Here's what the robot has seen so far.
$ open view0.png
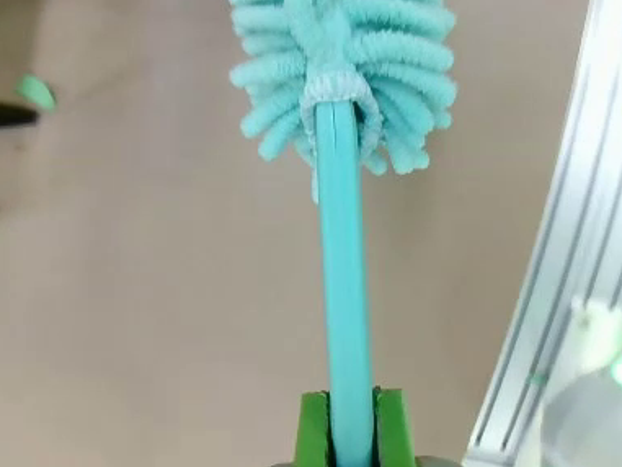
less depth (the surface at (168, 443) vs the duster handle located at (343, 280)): The duster handle located at (343, 280).
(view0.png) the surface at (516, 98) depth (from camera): 39 cm.
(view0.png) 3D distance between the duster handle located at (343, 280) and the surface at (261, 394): 35 cm.
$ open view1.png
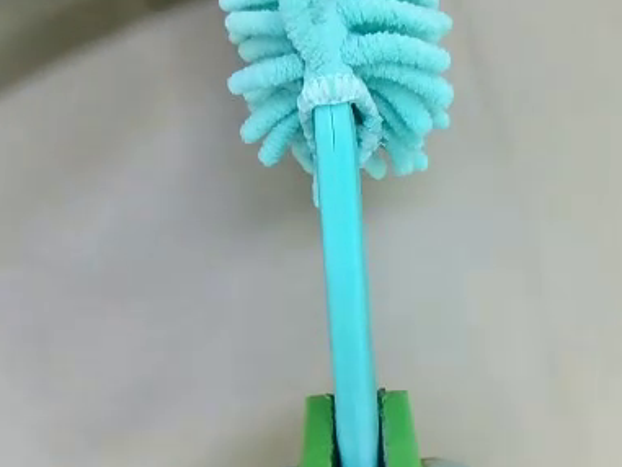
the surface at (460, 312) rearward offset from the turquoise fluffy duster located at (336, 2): 14 cm.
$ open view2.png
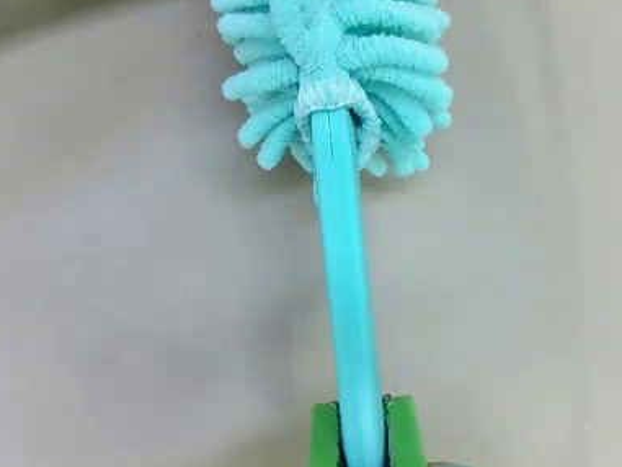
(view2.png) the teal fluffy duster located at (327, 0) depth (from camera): 14 cm.
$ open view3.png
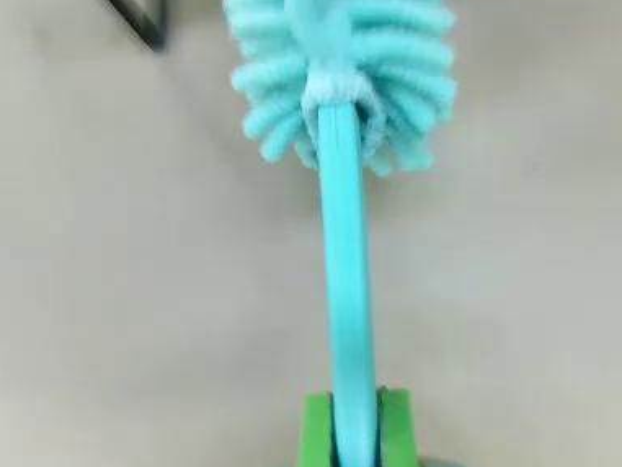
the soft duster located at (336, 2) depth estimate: 13 cm.
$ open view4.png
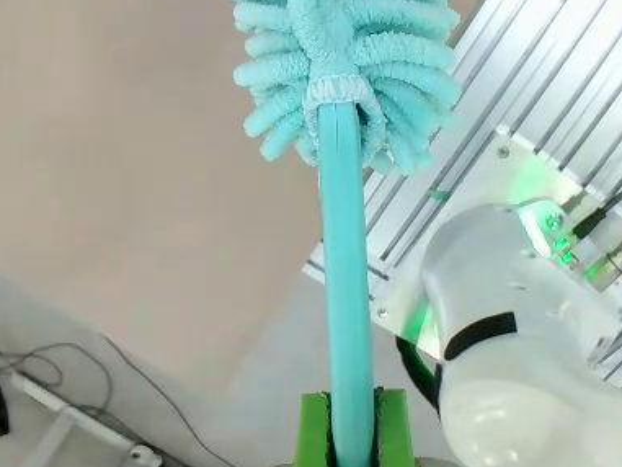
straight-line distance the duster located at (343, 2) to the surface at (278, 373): 154 cm.
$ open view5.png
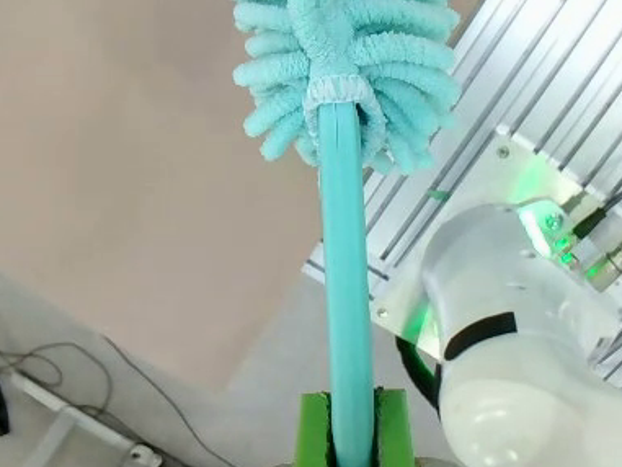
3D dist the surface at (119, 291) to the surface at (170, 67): 20 cm.
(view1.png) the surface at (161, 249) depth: 28 cm.
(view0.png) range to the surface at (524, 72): 38 cm.
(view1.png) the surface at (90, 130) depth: 29 cm.
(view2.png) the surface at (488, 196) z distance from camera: 23 cm.
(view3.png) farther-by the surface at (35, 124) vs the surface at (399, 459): 21 cm.
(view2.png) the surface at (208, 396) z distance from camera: 22 cm.
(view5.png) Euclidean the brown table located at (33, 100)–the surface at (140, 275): 17 cm.
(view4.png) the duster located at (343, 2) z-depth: 13 cm.
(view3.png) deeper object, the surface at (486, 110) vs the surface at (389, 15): The surface at (486, 110).
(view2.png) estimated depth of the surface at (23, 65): 23 cm.
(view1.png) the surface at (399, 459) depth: 12 cm.
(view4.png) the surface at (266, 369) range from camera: 161 cm.
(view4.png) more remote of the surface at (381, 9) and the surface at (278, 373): The surface at (278, 373).
